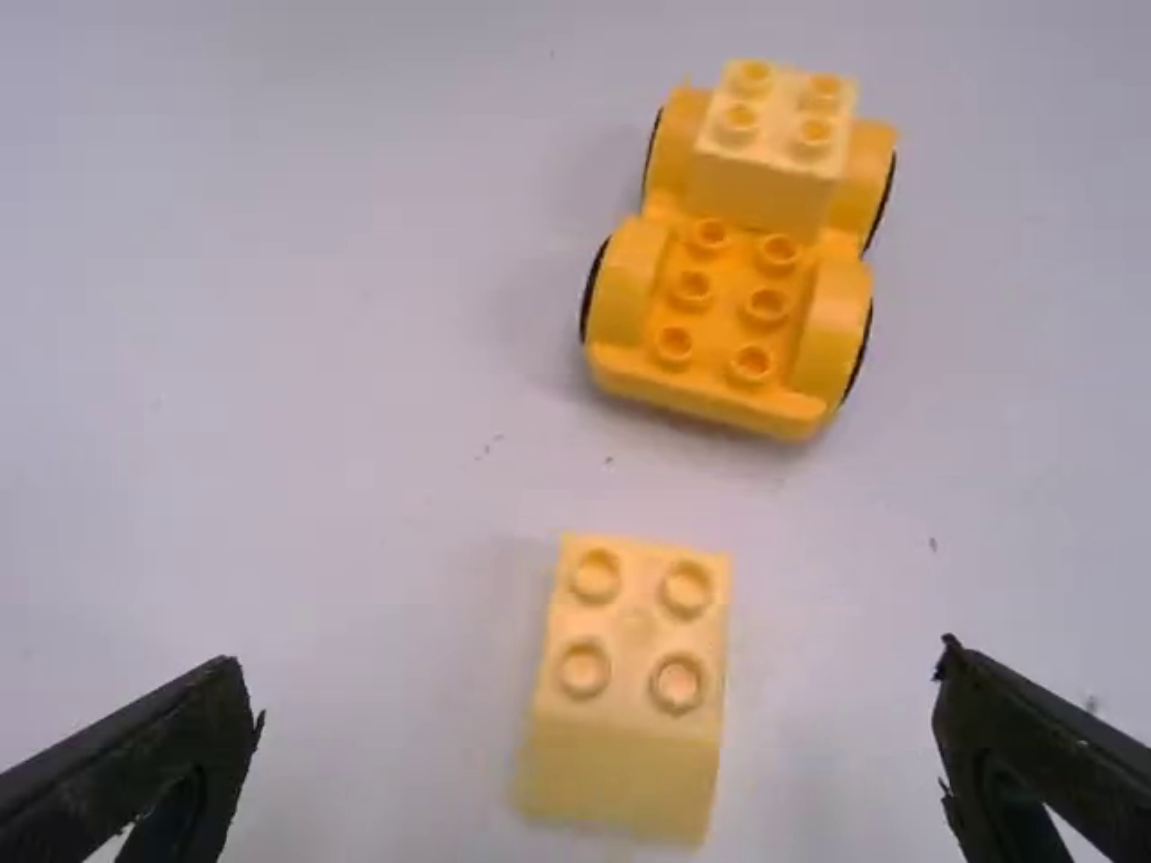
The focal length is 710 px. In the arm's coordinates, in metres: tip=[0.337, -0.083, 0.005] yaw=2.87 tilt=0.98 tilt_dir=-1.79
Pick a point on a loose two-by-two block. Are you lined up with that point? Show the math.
Loose two-by-two block: at (630, 691)
Going straight down, the gripper lands at: (605, 720)
Error right in the image: about 0.004 m
Error up in the image: about 0.004 m
Image right, in the arm's axes = (cos(yaw), sin(yaw)) = (cos(2.87), sin(2.87)) = (-0.963, 0.268)
Image up, in the arm's axes = (-sin(yaw), cos(yaw)) = (-0.268, -0.963)
Move = error right * image right + error up * image up = 0.004 * (-0.963, 0.268) + 0.004 * (-0.268, -0.963) = (-0.005, -0.003) m
Goal = tip + move = (0.337, -0.083) + (-0.005, -0.003) = (0.332, -0.086) m
Distance to move = sqrt((-0.005)^2 + (-0.003)^2) = 0.006 m
Lined up (within 0.02 m)? 0.006 < 0.02, so yes
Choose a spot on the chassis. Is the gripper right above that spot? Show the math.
Chassis: at (729, 306)
Going straight down, the gripper lands at: (605, 720)
Error right in the image: about 0.028 m
Error up in the image: about 0.085 m
Image right, in the arm's axes = (cos(yaw), sin(yaw)) = (cos(2.87), sin(2.87)) = (-0.963, 0.268)
Image up, in the arm's axes = (-sin(yaw), cos(yaw)) = (-0.268, -0.963)
Move = error right * image right + error up * image up = 0.028 * (-0.963, 0.268) + 0.085 * (-0.268, -0.963) = (-0.050, -0.074) m
Goal = tip + move = (0.337, -0.083) + (-0.050, -0.074) = (0.287, -0.157) m
Distance to move = sqrt((-0.050)^2 + (-0.074)^2) = 0.089 m
Lined up (within 0.02 m)? 0.089 >= 0.02, so no
